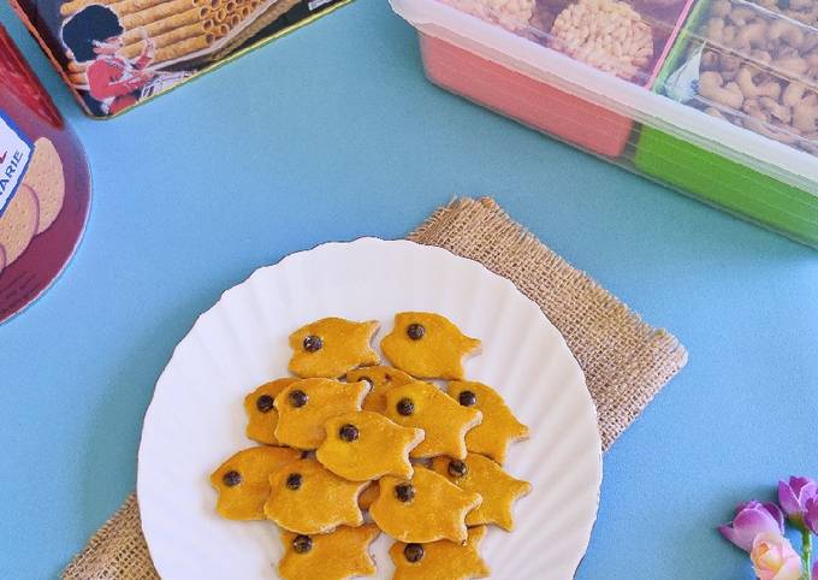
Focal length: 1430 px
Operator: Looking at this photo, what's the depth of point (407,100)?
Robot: 75.3 centimeters
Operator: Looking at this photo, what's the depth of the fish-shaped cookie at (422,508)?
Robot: 60.9 centimeters
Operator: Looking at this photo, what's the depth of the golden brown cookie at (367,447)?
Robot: 61.5 centimeters
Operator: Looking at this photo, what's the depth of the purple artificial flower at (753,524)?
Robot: 62.6 centimeters
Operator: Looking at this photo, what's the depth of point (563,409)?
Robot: 63.8 centimeters
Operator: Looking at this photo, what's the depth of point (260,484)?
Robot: 62.5 centimeters
